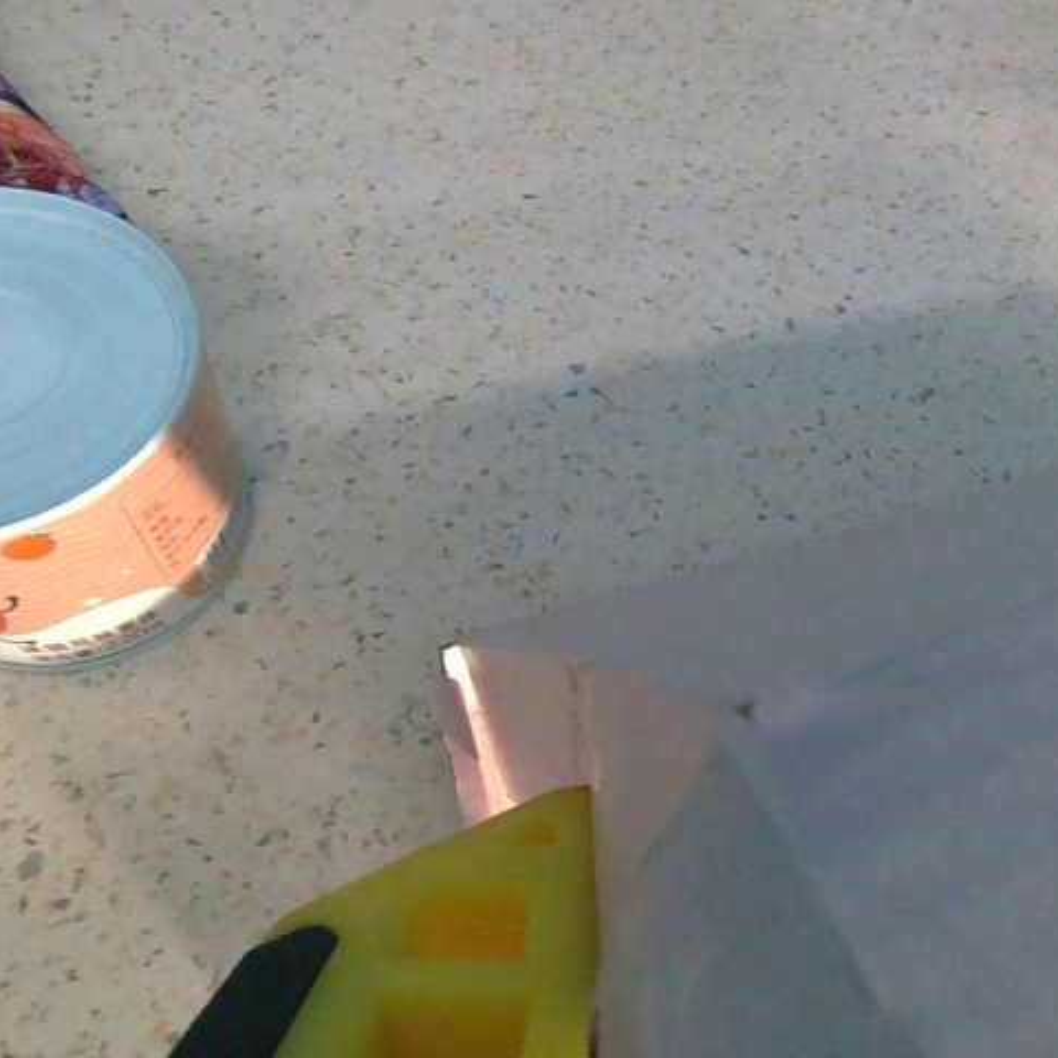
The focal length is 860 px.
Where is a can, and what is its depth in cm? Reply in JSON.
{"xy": [45, 430], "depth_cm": 14.2}
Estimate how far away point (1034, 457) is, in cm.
25.9
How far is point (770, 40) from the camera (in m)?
0.34
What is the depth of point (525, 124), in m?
0.29
